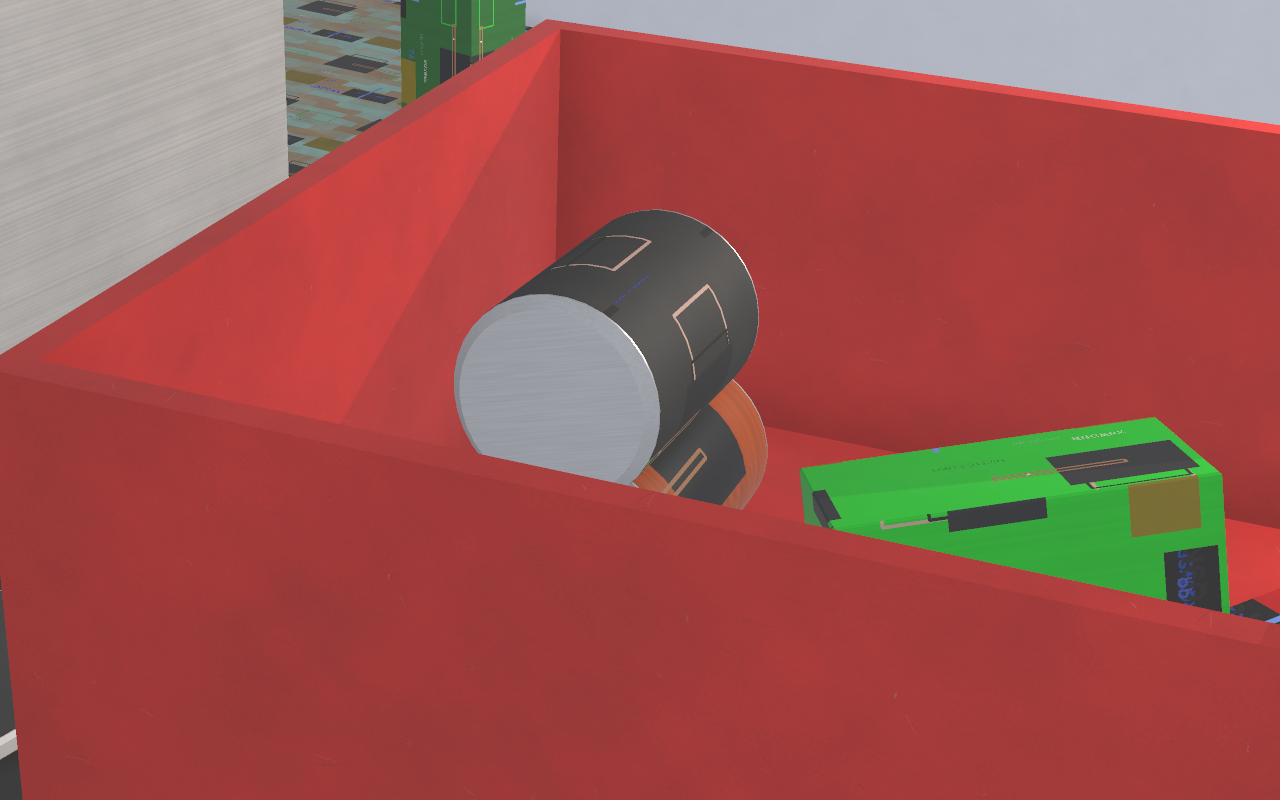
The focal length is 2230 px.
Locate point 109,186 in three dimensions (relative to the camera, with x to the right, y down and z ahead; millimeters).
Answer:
(-300, -121, 1259)

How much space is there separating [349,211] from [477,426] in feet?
0.338

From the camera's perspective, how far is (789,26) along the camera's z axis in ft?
15.093

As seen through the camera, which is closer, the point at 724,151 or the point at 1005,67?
the point at 724,151

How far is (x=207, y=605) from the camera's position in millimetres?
627

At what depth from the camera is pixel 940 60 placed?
446.6 cm

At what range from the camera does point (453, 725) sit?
612mm

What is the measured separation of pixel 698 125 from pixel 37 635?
15.64 inches

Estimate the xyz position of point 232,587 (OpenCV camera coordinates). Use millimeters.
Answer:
(-114, 52, 621)

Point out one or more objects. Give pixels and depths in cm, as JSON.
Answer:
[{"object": "can", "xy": [609, 349], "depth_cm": 71.7}]

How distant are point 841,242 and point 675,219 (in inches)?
6.14

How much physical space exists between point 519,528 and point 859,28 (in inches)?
159.63

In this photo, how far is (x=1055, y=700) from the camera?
0.539 m

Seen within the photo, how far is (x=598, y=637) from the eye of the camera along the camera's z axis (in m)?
0.582

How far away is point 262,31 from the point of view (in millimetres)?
1346

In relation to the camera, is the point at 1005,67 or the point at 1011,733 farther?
the point at 1005,67

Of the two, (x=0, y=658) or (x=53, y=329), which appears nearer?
(x=53, y=329)

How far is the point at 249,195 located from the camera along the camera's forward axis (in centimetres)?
137.4
